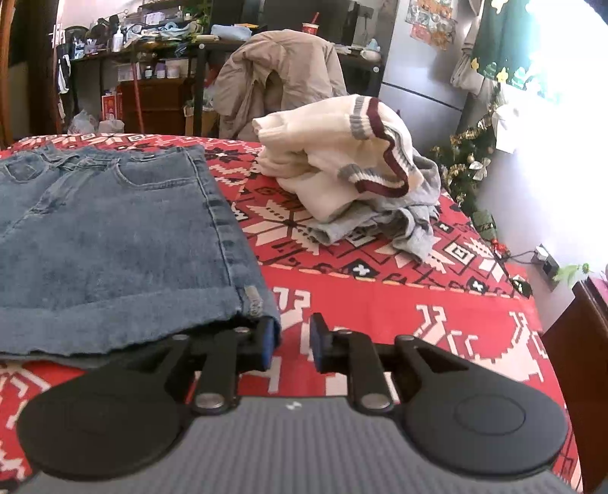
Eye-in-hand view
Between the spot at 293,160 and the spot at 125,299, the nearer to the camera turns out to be the spot at 125,299.
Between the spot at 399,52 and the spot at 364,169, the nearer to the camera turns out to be the spot at 364,169.
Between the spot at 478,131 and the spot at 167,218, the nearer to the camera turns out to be the spot at 167,218.
